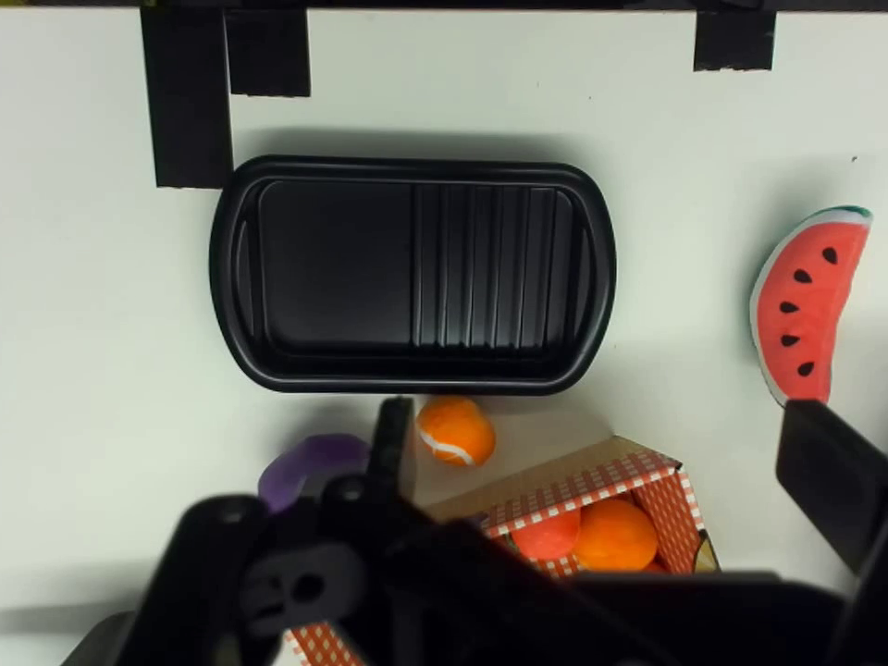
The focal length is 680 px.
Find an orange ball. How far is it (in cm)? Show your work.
Position in the image: (619, 535)
Edges: (579, 534), (656, 534)
Apparent size = 656 − 579 = 77 px
Actual size ≈ 5.4 cm
Depth = focal length × actual size / apparent size = 680 × 5.4 / 77 = 47.7 cm
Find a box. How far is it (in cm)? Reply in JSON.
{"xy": [614, 468], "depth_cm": 43.4}
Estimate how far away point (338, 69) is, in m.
0.42
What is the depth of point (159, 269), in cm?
45.1
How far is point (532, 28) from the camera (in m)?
0.41
